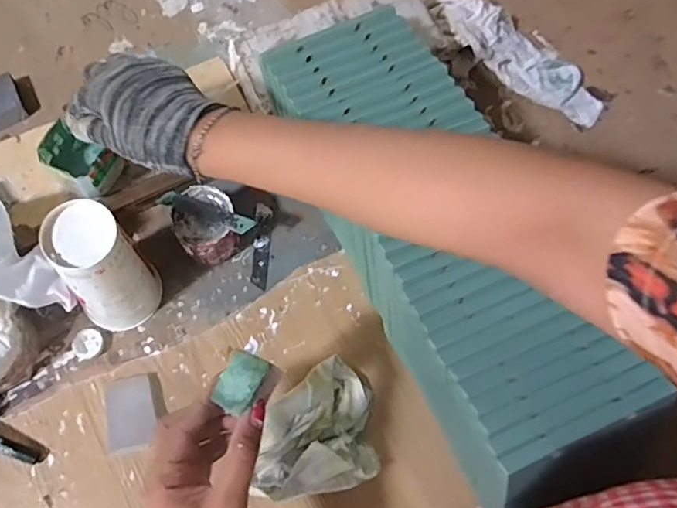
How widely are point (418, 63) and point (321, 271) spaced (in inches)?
9.33

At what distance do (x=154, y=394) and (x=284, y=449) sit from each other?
0.143m

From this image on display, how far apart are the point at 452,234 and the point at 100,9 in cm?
61.8

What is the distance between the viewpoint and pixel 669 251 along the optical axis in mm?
248

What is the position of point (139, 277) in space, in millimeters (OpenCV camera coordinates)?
(-191, 23, 509)

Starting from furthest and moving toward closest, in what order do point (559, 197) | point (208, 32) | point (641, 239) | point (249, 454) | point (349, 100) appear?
point (208, 32), point (349, 100), point (249, 454), point (559, 197), point (641, 239)

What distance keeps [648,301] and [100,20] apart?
0.708 meters

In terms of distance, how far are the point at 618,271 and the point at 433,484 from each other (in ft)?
1.197

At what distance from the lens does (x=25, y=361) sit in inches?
21.12

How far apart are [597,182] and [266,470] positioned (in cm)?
38.1

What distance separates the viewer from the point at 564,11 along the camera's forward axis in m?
0.779

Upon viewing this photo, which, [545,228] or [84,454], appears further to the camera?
[84,454]

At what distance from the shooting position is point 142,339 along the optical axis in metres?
0.575

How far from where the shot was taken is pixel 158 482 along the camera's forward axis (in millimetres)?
348

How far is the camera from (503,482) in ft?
1.378

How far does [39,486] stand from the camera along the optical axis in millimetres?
511

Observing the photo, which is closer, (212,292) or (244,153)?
(244,153)

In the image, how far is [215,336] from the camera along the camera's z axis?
581mm

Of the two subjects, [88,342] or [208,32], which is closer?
[88,342]

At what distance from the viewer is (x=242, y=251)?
2.022 feet

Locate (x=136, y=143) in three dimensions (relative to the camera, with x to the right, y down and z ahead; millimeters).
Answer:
(-152, -83, 396)

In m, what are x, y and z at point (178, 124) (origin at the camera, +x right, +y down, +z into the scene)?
(-0.116, -0.094, 0.385)

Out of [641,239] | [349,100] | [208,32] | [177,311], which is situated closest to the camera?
[641,239]
